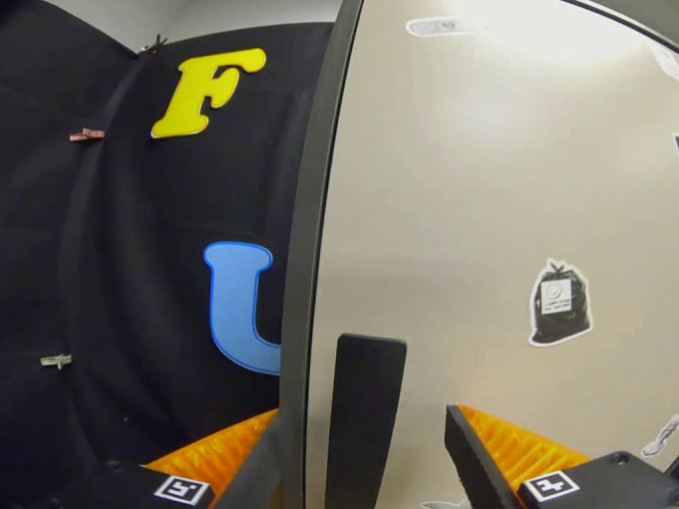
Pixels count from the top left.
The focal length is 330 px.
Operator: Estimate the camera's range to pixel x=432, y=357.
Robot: 6.0 in
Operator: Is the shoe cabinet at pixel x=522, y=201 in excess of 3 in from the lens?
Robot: Yes
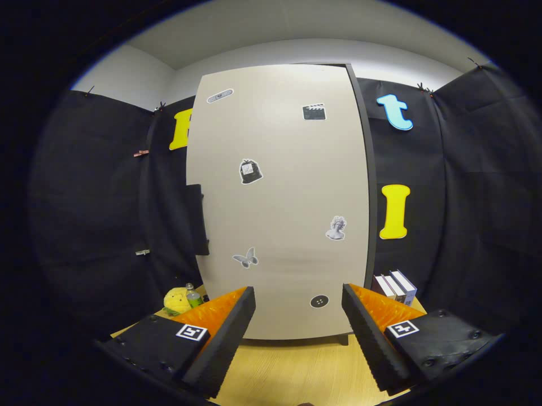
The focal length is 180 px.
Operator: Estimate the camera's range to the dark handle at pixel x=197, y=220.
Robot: 13.7 in
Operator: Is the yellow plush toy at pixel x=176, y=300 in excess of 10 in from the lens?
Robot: Yes
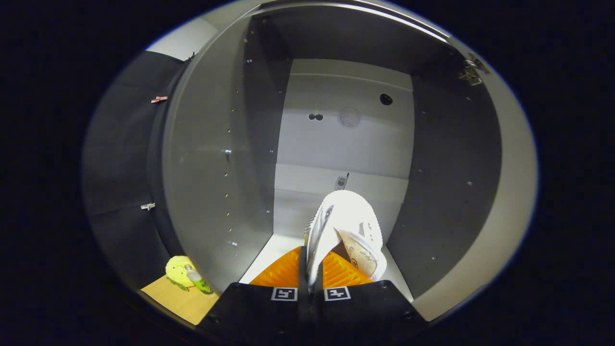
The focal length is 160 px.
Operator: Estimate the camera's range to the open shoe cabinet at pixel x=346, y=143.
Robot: 14.1 in
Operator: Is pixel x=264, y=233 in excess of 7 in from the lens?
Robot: Yes
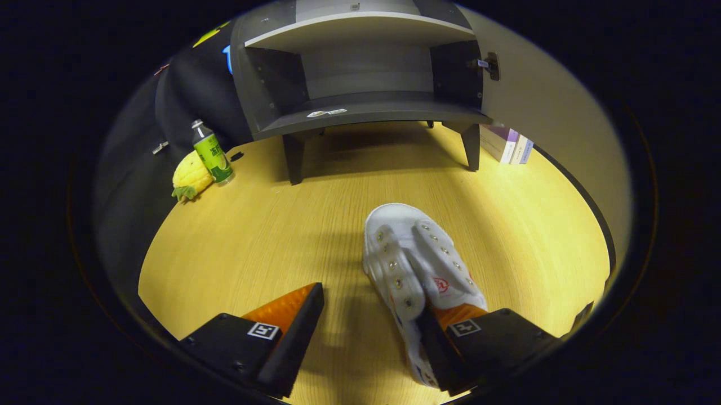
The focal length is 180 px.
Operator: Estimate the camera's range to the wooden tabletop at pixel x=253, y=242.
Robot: 8.7 in
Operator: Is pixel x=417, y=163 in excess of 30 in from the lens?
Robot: No
